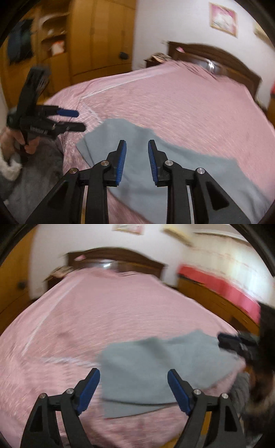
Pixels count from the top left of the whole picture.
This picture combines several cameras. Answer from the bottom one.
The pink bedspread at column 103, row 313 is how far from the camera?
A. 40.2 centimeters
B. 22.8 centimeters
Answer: A
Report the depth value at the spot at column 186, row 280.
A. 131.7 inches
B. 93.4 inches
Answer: B
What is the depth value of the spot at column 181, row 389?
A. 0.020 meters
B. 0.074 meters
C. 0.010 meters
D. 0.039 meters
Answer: B
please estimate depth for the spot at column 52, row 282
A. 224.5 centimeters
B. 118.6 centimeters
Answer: B
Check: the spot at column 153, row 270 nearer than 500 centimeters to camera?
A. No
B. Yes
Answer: B
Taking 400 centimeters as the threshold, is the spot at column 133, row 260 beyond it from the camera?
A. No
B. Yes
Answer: A
